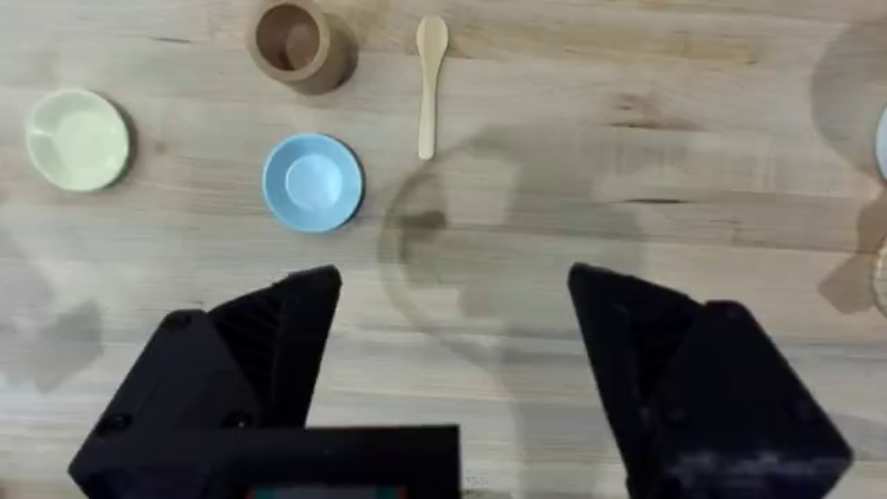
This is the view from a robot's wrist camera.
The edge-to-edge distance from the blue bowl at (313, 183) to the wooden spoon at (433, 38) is 47 mm.
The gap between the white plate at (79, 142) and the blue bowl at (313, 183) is 106 mm.
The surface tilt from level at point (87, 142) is 2 degrees.
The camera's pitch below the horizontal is 82 degrees.
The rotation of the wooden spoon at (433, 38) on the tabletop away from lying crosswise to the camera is 90 degrees.
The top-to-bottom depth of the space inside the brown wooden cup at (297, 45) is 49 mm.
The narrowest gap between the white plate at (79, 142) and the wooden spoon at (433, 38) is 227 mm.
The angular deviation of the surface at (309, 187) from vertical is 89 degrees.
